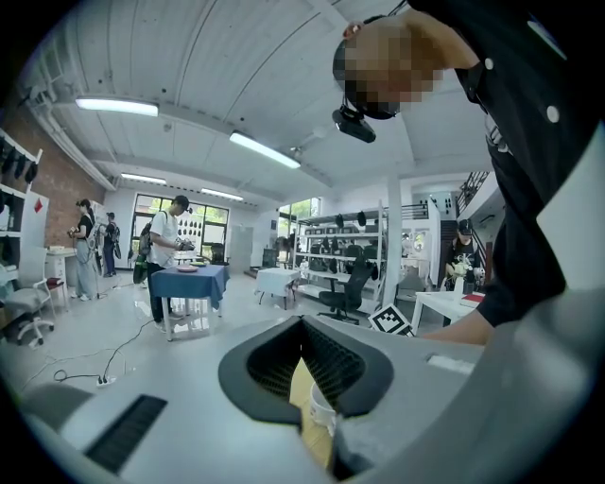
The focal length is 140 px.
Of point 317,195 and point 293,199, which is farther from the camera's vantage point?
point 293,199

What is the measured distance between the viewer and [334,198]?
26.286 feet

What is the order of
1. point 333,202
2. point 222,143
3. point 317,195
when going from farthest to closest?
1. point 333,202
2. point 317,195
3. point 222,143

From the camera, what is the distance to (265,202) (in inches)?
209.88

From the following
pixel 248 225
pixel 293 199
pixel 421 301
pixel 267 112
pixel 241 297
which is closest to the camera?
pixel 421 301

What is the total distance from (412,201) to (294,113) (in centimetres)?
787.5

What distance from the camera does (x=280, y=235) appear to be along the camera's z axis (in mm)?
6099

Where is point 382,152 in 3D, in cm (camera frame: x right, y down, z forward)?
(142.1, -159.8, 209.0)

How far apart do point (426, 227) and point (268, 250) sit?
6977 mm

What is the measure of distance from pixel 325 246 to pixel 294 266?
3.566 ft

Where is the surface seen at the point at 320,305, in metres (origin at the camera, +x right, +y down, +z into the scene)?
(0.397, 1.349, 2.868)

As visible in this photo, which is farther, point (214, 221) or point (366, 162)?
point (214, 221)

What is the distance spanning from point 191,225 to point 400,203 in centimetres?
608.6

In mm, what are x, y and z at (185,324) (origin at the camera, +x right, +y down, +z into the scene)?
(-1583, 1121, 1457)

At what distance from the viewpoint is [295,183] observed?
3.728 metres

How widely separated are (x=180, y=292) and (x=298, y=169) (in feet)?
9.331

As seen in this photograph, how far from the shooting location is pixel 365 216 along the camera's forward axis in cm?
243.9

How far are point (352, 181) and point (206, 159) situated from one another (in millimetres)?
3280

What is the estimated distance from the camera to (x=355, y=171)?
2876 mm

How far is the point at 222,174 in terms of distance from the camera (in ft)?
10.441

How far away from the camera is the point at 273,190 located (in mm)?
4286

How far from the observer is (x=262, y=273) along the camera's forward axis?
8.473ft
